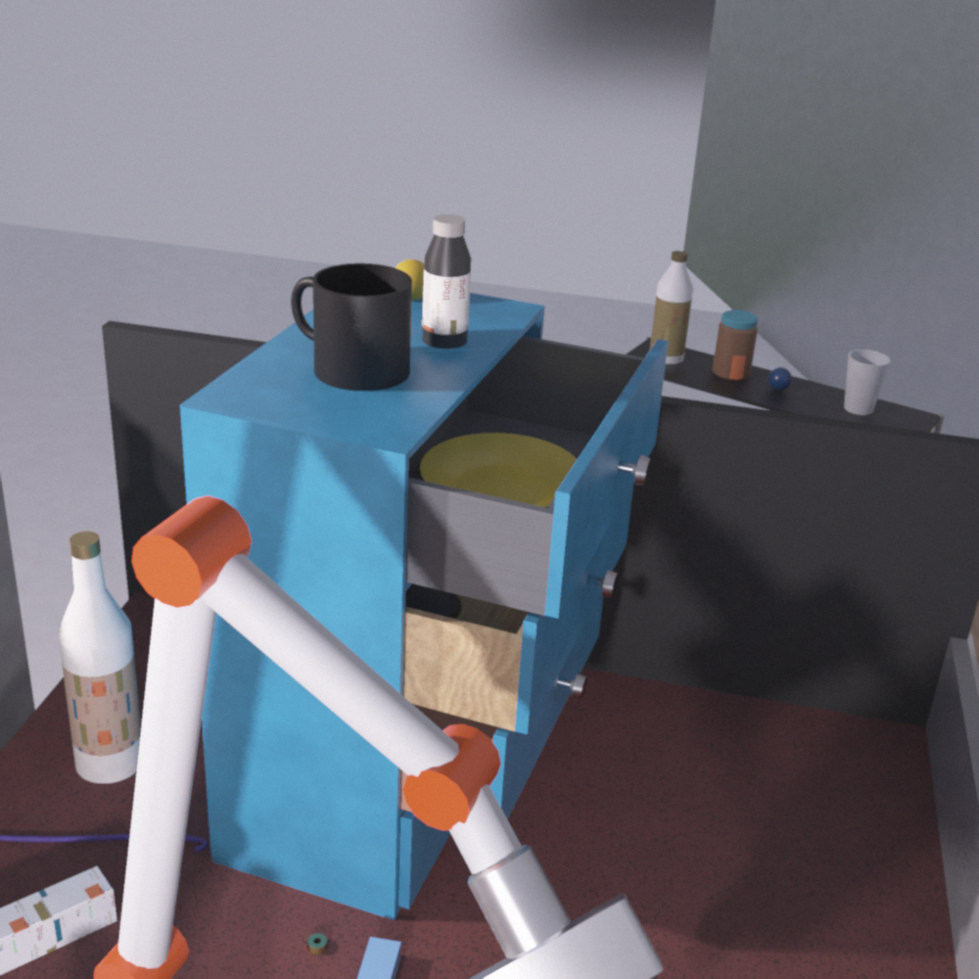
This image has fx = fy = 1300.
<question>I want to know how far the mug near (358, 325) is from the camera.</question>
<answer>Estimated at 1.13 metres.</answer>
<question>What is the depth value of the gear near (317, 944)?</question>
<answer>That's 1.27 metres.</answer>
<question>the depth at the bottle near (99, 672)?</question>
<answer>It's about 1.39 metres away.</answer>
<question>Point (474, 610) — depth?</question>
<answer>Its depth is about 1.33 metres.</answer>
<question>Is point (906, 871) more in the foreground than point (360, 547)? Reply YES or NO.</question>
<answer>NO</answer>
